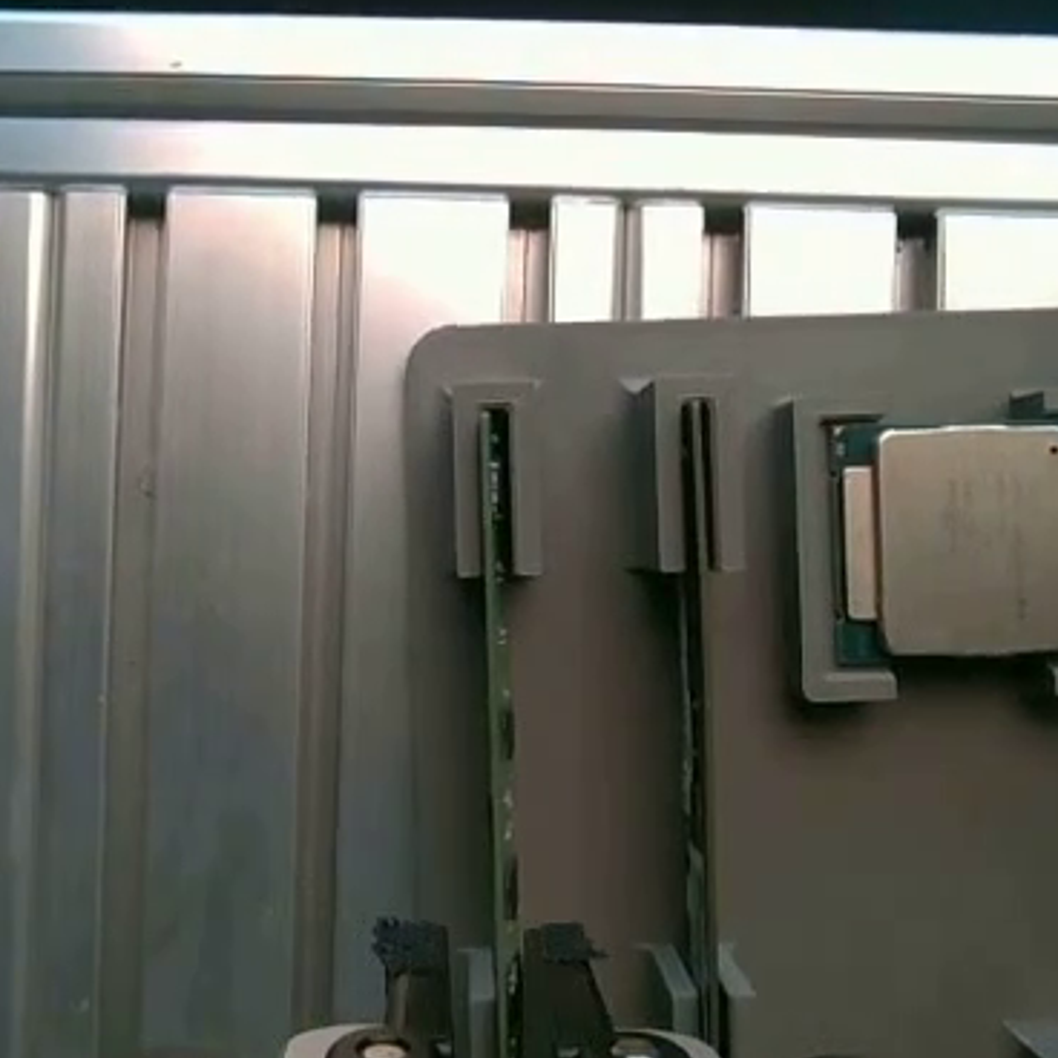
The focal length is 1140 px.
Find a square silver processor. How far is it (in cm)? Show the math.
Location: (973, 498)
Endpoints: (980, 426), (980, 654)
Size in pixels = 654 - 426 = 228 px
Real size: about 4.2 cm
Depth = focal length * real size / size in pixels = 1140 * 4.2 / 228 = 21.0 cm
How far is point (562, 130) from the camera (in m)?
0.23
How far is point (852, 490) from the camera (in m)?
0.21
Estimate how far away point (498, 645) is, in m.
0.21
